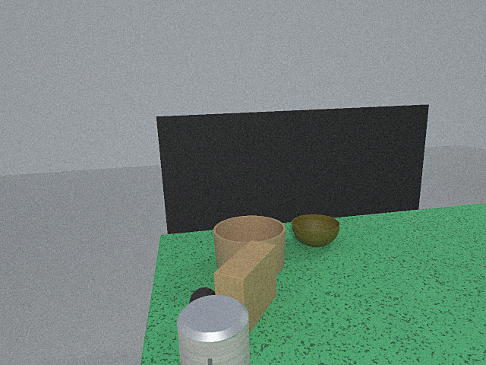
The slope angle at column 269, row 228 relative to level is 89°.
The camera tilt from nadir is 76°.
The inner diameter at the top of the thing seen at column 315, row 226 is 0.090 meters.
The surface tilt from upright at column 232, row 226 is 1°.
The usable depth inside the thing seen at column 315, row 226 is 0.035 meters.
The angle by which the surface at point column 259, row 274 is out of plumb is 0°.
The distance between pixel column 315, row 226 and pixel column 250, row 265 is 0.319 meters.
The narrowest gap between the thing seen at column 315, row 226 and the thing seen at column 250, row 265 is 0.159 meters.
